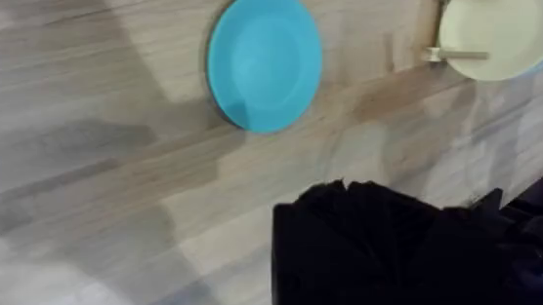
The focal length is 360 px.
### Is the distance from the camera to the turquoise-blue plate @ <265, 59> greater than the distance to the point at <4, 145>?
Yep

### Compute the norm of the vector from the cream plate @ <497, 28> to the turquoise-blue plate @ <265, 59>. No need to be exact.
27 centimetres

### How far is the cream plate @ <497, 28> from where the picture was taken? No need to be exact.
39 centimetres

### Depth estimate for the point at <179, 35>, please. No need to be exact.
26 centimetres

